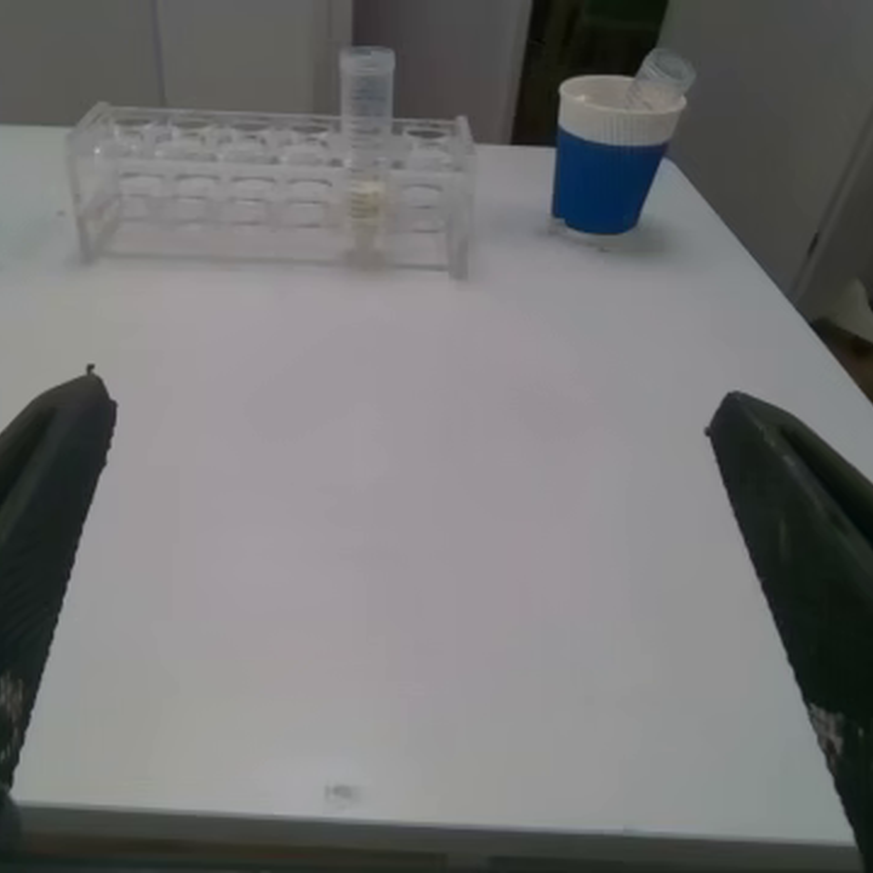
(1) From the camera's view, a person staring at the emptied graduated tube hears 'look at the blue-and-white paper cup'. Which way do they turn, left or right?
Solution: Right.
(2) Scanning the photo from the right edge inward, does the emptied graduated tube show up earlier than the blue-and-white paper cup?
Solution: No.
